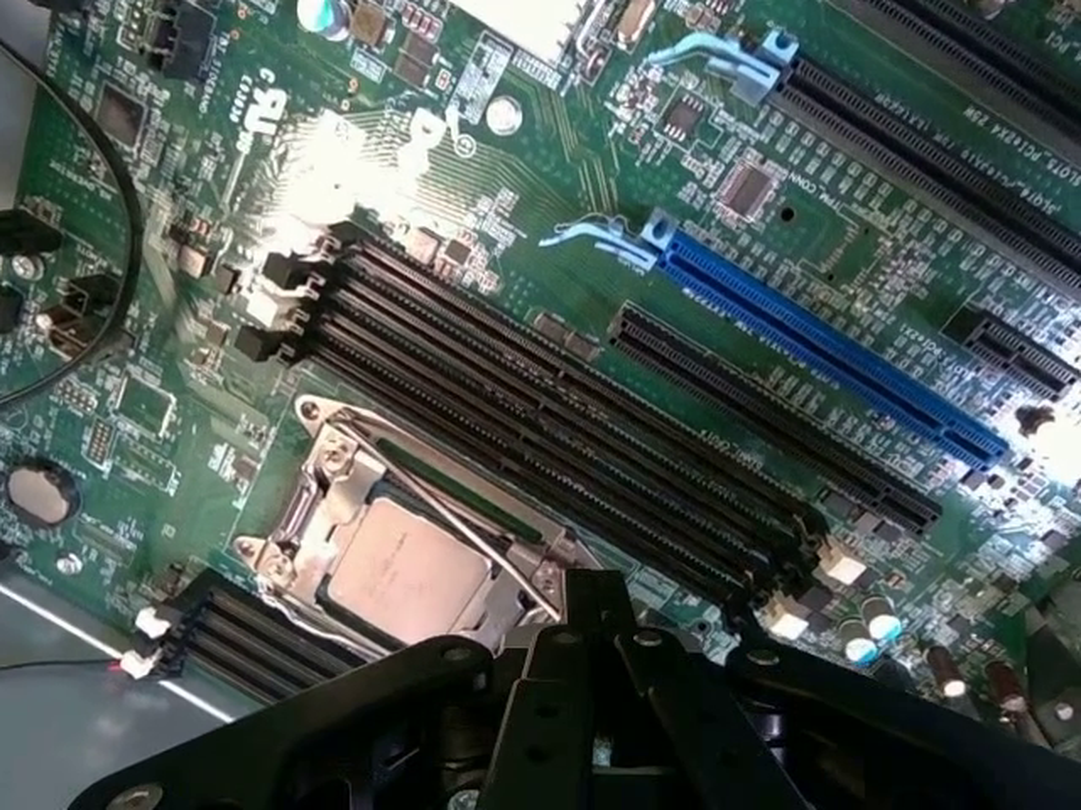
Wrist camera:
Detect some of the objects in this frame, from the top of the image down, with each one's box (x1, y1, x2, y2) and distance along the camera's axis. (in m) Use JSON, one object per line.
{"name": "green computer motherboard", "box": [0, 0, 1081, 685], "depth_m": 0.153}
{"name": "black PCIe slot", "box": [831, 0, 1081, 165], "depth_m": 0.122}
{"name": "black PCIe slot", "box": [770, 59, 1081, 299], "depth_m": 0.128}
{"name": "blue PCIe slot", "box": [644, 214, 1008, 469], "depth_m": 0.147}
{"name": "black PCIe slot", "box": [338, 240, 826, 530], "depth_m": 0.168}
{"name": "cylindrical capacitor", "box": [10, 255, 46, 282], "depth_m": 0.182}
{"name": "black PCIe slot", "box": [324, 277, 794, 554], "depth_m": 0.167}
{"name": "black PCIe slot", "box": [610, 305, 942, 533], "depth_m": 0.151}
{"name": "black RAM slot", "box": [942, 307, 1081, 400], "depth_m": 0.141}
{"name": "black PCIe slot", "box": [316, 312, 777, 579], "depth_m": 0.171}
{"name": "black PCIe slot", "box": [309, 339, 758, 604], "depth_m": 0.175}
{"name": "black RAM slot", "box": [160, 569, 367, 704], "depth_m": 0.216}
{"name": "cylindrical capacitor", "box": [861, 596, 902, 643], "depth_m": 0.170}
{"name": "cylindrical capacitor", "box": [838, 619, 878, 667], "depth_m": 0.174}
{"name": "cylindrical capacitor", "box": [926, 645, 966, 699], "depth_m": 0.170}
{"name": "cylindrical capacitor", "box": [985, 660, 1027, 712], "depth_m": 0.174}

